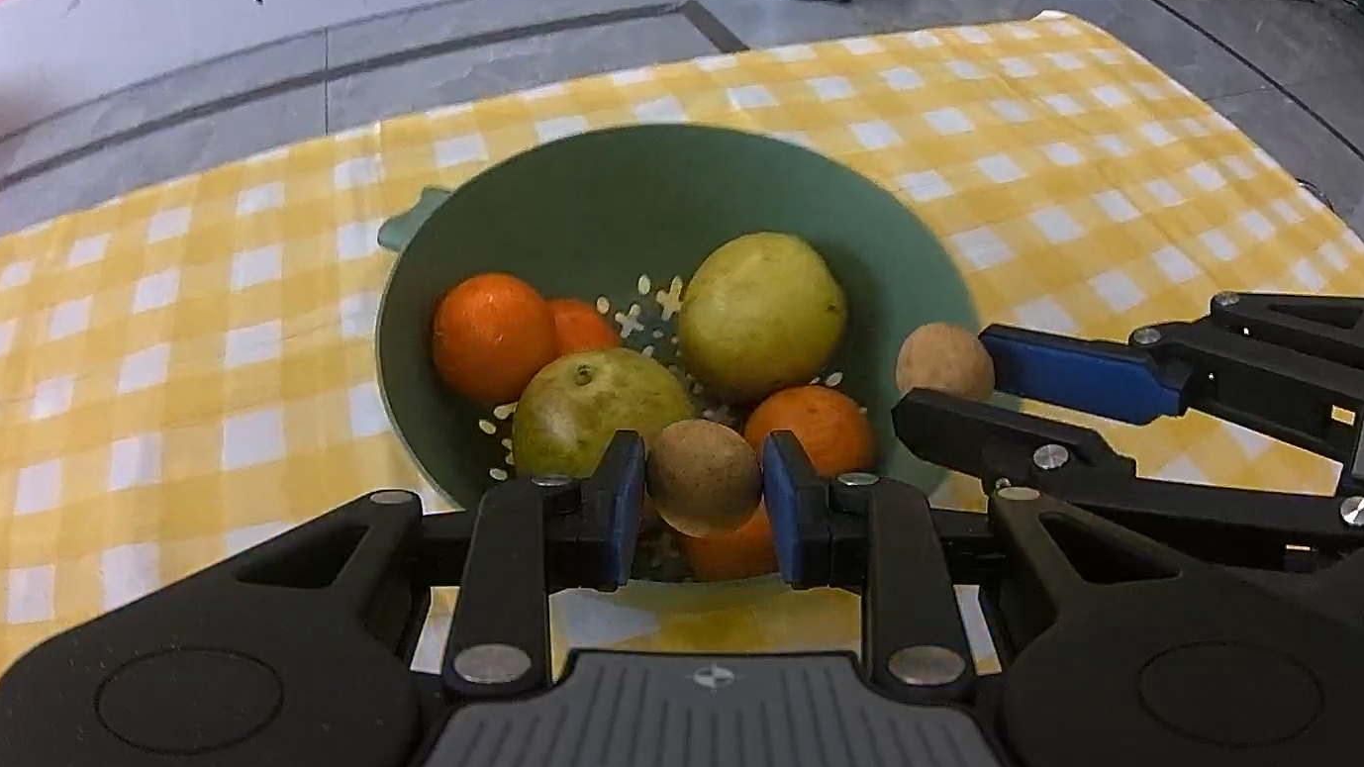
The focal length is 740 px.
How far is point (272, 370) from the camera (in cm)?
28.9
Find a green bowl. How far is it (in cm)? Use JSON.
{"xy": [618, 214], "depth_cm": 30.8}
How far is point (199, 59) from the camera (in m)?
1.250
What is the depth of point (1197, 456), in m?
0.289
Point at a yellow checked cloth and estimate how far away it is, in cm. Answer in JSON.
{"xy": [145, 383], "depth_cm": 27.2}
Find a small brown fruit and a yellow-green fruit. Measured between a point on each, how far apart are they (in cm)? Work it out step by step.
Small brown fruit: pixel (942, 356), depth ≈ 16.9 cm
Yellow-green fruit: pixel (760, 307), depth ≈ 26.6 cm
Gap across the image ≈ 3.8 cm
Depth gap = 26.6 − 16.9 = 9.7 cm
Total distance = √(gap across the image² + depth gap²) = √(3.8² + 9.7²) = 10.4 cm
